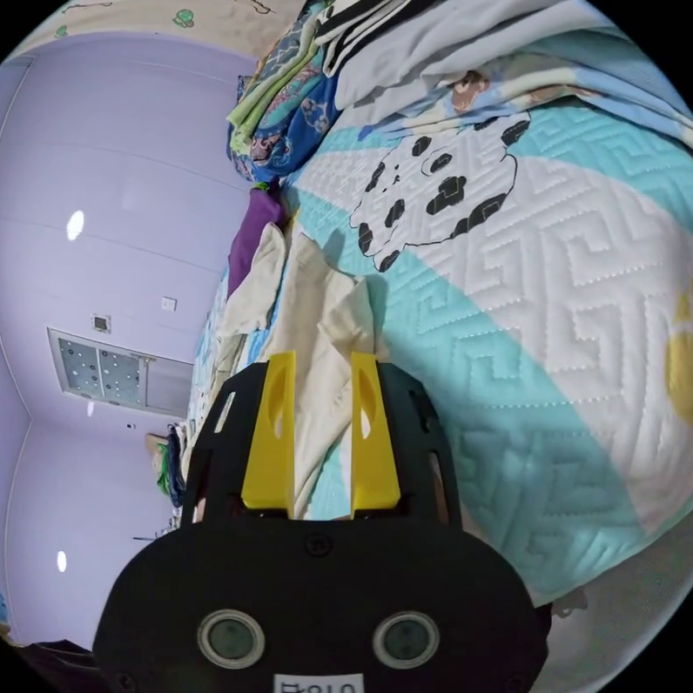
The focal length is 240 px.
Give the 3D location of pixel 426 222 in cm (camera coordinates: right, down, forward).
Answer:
(5.3, -8.0, 14.4)

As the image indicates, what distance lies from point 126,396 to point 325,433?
2.489 m

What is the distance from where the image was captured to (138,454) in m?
1.992

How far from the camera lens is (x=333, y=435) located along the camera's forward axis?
157 millimetres

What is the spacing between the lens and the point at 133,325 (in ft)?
4.173

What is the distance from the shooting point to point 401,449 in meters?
0.073

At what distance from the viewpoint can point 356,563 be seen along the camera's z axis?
0.130 feet

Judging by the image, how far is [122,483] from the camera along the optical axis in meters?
1.655

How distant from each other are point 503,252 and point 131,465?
130.89 inches

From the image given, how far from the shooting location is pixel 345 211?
0.251 meters

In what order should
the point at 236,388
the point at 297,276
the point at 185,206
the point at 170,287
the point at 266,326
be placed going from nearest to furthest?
the point at 236,388 < the point at 297,276 < the point at 266,326 < the point at 185,206 < the point at 170,287

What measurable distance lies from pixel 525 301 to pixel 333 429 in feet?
0.437

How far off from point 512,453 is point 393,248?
150mm

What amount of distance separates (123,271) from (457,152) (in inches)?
66.73

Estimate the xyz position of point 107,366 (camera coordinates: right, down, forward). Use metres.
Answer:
(-1.917, 0.146, 1.370)

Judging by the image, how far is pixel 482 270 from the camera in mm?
100

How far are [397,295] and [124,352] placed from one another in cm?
208.1

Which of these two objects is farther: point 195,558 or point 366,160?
point 366,160

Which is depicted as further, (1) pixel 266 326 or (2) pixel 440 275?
(1) pixel 266 326

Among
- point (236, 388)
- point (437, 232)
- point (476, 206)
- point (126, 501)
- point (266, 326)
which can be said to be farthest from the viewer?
point (126, 501)

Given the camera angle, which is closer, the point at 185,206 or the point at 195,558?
the point at 195,558

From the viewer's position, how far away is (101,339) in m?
1.211

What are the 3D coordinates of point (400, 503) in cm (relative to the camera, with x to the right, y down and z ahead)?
(1.6, 4.4, 6.0)
